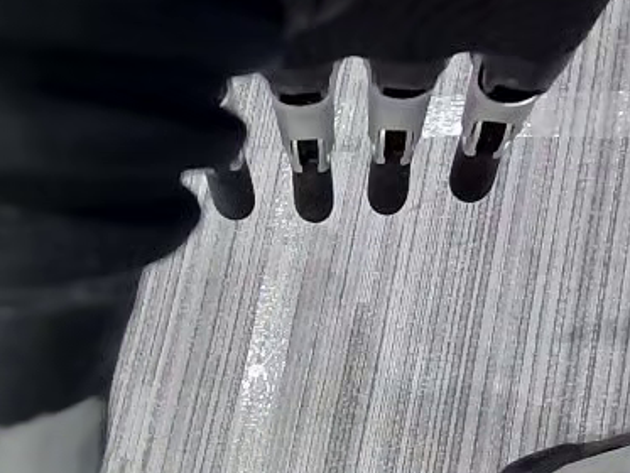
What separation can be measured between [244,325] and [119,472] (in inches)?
10.06

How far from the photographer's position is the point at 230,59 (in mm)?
63

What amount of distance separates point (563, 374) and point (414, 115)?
1.543 ft

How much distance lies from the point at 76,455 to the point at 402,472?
0.536 meters

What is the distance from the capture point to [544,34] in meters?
0.089

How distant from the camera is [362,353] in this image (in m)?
0.579

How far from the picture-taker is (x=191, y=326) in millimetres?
650

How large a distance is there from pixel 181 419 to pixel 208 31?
638 millimetres

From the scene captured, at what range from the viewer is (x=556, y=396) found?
51.8cm

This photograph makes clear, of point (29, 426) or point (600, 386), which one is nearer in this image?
point (29, 426)

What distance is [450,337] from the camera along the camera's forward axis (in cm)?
55.8

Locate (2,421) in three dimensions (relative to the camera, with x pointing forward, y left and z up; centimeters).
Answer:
(6.0, 3.9, -2.3)

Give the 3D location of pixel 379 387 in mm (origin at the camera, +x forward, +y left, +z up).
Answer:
(564, -73, -171)

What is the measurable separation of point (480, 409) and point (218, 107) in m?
0.541

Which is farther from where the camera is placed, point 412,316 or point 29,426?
point 412,316

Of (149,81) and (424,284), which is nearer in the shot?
(149,81)

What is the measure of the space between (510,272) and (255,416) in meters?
0.337

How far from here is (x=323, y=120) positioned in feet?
0.526

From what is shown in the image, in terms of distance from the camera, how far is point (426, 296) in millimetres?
576

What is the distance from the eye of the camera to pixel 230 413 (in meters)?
0.605

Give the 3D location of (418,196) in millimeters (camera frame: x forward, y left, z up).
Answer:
(609, -120, 45)
